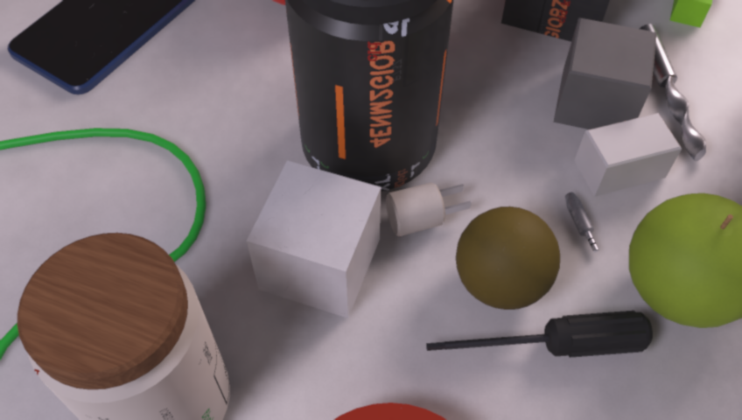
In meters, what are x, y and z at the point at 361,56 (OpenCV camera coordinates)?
(-0.004, -0.075, 0.381)

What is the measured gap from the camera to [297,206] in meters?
0.414

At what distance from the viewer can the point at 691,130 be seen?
0.502 m

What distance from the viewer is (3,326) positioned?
0.436 metres

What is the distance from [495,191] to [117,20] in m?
0.295

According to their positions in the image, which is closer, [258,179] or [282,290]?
[282,290]

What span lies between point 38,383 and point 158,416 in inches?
4.60

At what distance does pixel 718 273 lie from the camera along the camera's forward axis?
38.7 centimetres

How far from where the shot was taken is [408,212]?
449mm

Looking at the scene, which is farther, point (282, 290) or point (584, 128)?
point (584, 128)

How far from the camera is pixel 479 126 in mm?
515

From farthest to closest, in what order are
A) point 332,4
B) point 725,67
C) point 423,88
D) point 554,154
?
point 725,67 → point 554,154 → point 423,88 → point 332,4

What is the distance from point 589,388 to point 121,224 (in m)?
0.288

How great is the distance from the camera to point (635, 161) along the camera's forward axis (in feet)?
1.517

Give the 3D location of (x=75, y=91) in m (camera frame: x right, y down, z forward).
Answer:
(-0.199, -0.080, 0.524)

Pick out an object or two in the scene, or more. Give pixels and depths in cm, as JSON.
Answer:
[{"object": "jar", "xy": [122, 333], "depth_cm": 30.6}, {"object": "block", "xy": [626, 154], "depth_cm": 46.3}]

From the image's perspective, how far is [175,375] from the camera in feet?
1.064

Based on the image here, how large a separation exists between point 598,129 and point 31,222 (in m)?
0.349
